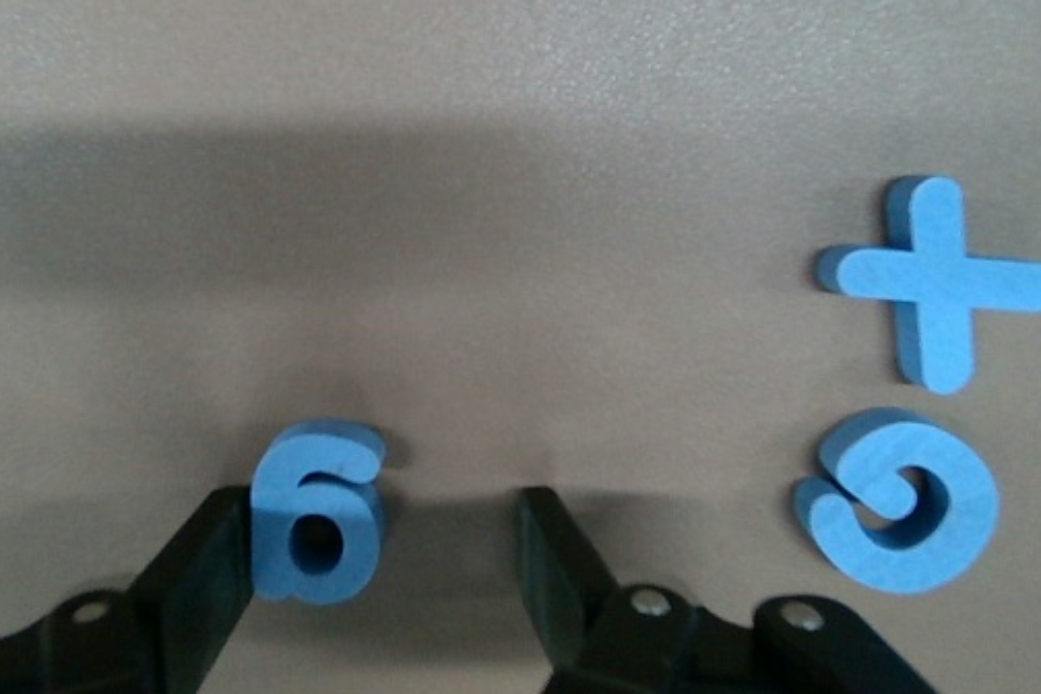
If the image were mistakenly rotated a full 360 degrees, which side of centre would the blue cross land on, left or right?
right
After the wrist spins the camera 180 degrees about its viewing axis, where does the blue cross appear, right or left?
left
